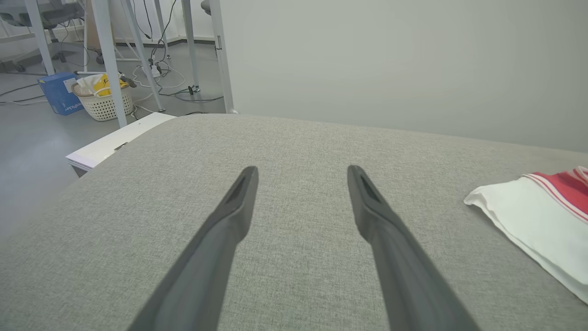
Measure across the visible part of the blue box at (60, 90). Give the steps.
Real size: about 21.5 cm
Endpoints: (55, 74), (69, 114)
Size in pixels = sqrt((69 - 55)^2 + (114 - 74)^2) = 42 px
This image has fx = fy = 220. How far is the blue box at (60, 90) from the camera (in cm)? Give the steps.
Distance from the camera = focal length * real size / size in pixels = 220 * 21.5 / 42 = 112.6 cm
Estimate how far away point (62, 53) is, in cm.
196.8
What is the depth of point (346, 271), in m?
0.183
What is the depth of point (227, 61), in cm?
63.2
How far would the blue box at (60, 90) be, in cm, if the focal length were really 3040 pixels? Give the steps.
Distance from the camera = focal length * real size / size in pixels = 3040 * 21.5 / 42 = 1556.2 cm
